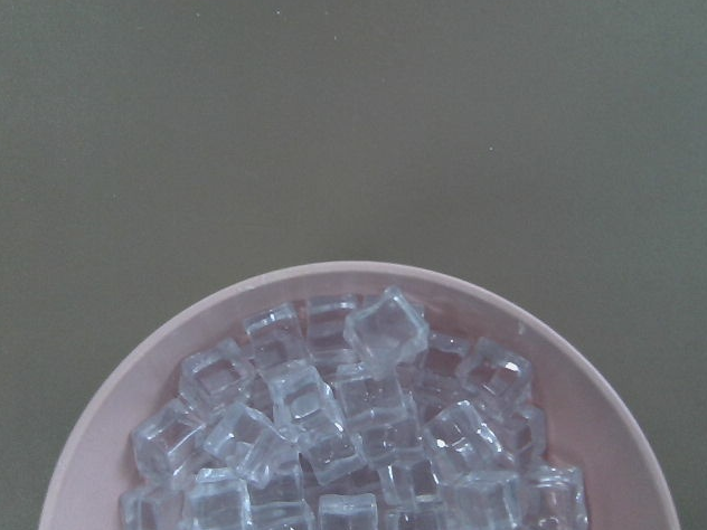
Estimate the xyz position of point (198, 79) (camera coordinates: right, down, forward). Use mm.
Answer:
(-81, -97, 272)

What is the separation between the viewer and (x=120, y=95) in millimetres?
273

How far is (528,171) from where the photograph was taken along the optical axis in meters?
0.262

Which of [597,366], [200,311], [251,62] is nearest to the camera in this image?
[200,311]

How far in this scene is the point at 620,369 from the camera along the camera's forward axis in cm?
25.1

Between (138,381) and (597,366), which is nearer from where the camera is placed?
(138,381)

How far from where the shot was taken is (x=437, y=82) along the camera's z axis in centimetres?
26.7

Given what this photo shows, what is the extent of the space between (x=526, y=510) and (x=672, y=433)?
99 mm

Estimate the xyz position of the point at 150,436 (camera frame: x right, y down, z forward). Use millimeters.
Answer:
(-75, 63, 192)

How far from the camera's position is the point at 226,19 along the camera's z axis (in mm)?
275

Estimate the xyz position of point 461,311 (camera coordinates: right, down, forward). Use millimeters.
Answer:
(40, 17, 194)

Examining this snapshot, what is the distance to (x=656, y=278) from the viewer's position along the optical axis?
0.255 metres

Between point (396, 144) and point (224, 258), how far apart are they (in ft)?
0.345

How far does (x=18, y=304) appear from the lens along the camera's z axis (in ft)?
0.872

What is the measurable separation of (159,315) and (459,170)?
0.168m

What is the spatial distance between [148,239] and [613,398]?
0.727 ft

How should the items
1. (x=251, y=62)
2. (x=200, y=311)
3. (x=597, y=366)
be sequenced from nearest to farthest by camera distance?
(x=200, y=311) → (x=597, y=366) → (x=251, y=62)

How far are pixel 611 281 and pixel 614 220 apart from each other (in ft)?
0.099

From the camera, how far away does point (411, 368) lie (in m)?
0.208

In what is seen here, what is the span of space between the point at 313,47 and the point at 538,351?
0.188m

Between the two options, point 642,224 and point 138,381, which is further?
point 642,224

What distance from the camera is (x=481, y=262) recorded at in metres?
0.260

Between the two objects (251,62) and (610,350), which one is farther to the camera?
(251,62)
